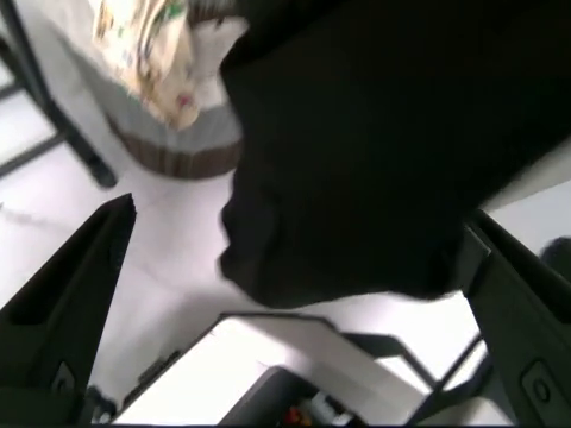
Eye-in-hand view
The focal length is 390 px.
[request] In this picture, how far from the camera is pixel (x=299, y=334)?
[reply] 53.5 cm
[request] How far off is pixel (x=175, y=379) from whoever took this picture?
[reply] 47.3 cm
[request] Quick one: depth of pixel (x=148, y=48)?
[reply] 36.1 cm
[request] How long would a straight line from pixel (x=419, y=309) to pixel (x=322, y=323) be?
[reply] 41.9 cm
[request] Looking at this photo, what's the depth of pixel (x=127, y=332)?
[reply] 68.3 cm
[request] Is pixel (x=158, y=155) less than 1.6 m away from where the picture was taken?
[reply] Yes
